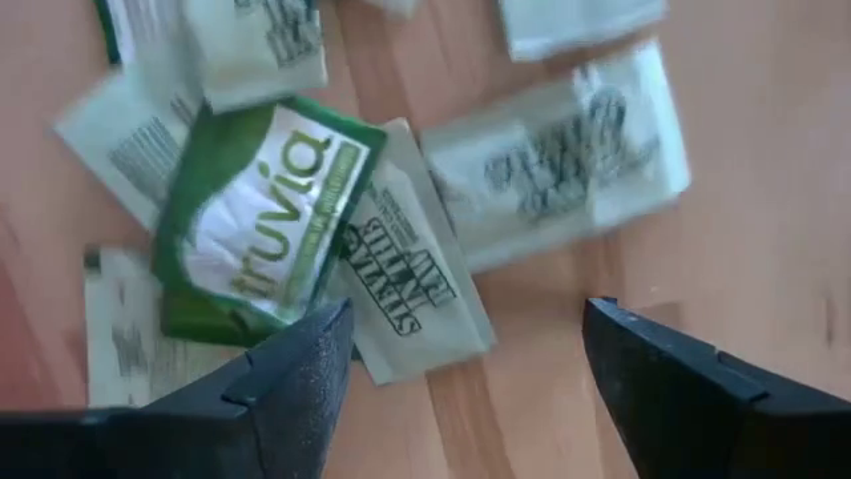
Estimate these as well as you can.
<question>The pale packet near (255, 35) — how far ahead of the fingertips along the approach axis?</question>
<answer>0.6 cm</answer>
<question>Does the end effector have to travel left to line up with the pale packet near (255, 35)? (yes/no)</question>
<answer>Yes</answer>
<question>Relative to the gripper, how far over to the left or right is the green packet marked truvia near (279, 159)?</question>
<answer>4.4 cm left</answer>
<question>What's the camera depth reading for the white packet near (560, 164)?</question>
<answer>9.8 cm</answer>
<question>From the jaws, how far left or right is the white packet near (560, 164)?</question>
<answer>1.9 cm right</answer>
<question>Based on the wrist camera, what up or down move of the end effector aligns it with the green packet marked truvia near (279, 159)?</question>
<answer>3.9 cm up</answer>
